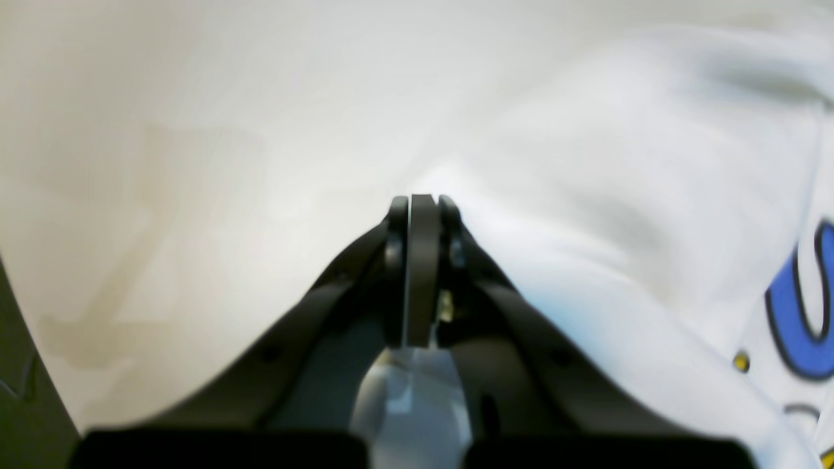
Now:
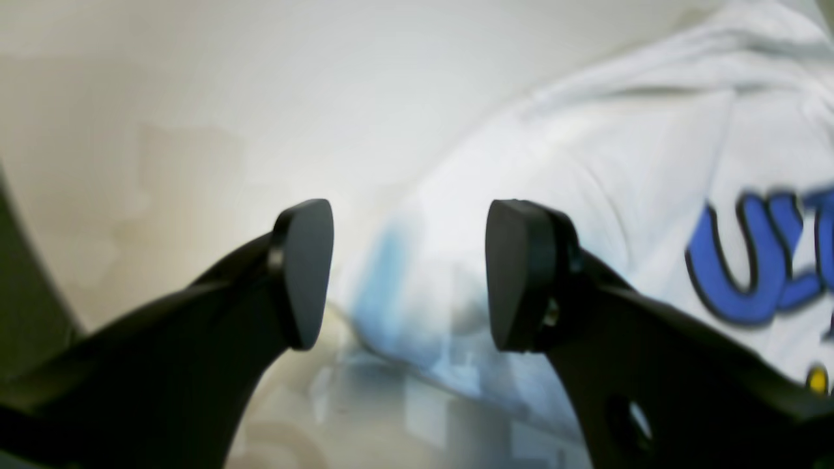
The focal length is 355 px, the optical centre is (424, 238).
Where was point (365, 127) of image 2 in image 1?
[381, 89]
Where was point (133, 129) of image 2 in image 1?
[94, 50]
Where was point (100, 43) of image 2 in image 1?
out of view
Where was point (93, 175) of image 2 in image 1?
[32, 98]
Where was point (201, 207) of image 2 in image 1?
[159, 156]
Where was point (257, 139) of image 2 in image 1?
[245, 84]
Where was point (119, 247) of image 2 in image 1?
[44, 191]
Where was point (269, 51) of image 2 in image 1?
out of view
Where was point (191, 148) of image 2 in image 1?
[161, 82]
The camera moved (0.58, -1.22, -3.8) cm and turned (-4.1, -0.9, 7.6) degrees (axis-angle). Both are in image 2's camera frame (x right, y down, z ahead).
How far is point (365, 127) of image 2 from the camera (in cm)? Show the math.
In image 1: (381, 89)
Lens distortion: small
Without the rotation = (381, 89) rotated by (4.1, 0.9, -7.6) degrees = (364, 66)
Disparity in y = 66 − 127 = -61 px
Pixels from centre = 66 − 238 = -172 px
Depth = (focal length × move down − pixels from centre × move ahead) / disparity = (355 × (-1.22) − (-172) × (-3.8)) / (-61) = (-433.1 − 653.6) / (-61) = -1086.7 / (-61) = 17.8 cm
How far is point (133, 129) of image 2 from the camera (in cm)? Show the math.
In image 1: (94, 50)
Lens distortion: small
Without the rotation = (94, 50) rotated by (4.1, 0.9, -7.6) degrees = (68, 66)
Disparity in x = 68 − 133 = -65 px
Pixels from centre = 68 − 424 = -356 px
Depth = (focal length × move right − pixels from centre × move ahead) / disparity = (355 × 0.58 − (-356) × (-3.8)) / (-65) = (205.9 − 1352.8) / (-65) = -1146.9 / (-65) = 17.6 cm
